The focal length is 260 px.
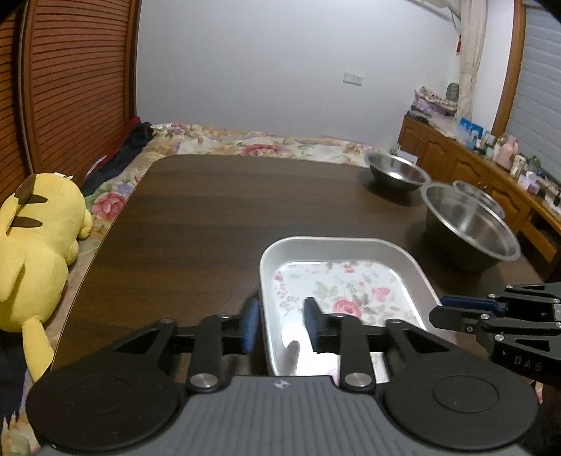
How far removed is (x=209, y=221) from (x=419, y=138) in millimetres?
2236

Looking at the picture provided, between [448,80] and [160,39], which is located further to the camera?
[448,80]

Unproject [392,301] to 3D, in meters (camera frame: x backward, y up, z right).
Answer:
(-0.209, -0.051, 0.094)

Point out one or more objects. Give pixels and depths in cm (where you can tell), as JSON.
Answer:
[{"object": "floral bedding", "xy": [252, 140], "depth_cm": 133.8}, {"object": "wooden sideboard", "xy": [491, 165], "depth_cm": 123.5}, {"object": "yellow plush toy", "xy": [39, 246]}, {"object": "dark wooden table", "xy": [217, 218], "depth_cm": 29.8}]

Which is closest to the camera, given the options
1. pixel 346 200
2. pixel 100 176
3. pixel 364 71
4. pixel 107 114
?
pixel 346 200

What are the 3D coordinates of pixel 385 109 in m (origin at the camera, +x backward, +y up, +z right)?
(-2.054, 1.239, 0.939)

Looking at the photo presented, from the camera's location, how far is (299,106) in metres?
2.006

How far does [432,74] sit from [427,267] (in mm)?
2566

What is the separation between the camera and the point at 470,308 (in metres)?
0.167

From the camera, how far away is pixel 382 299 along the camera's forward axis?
0.210 meters

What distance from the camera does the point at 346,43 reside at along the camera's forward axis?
165.9 centimetres

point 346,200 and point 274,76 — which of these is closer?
point 346,200

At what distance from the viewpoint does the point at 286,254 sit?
21.9 centimetres

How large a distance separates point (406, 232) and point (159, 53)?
229.1cm

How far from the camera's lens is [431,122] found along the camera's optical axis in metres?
1.743

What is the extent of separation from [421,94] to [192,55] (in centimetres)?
200.2

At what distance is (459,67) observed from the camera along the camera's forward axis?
1.633 metres

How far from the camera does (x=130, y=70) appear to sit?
879 millimetres
